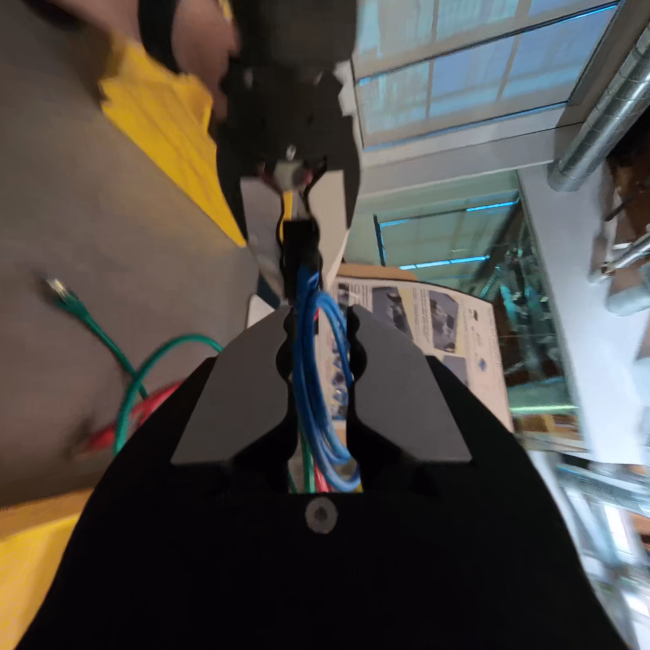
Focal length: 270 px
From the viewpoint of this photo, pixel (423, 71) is 2.50 meters away.
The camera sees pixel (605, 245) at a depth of 2.55 meters.
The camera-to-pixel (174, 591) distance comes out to 0.04 meters.
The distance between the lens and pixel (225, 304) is 0.49 meters.
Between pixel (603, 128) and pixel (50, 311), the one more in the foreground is pixel (50, 311).
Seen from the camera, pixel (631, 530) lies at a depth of 2.34 meters.
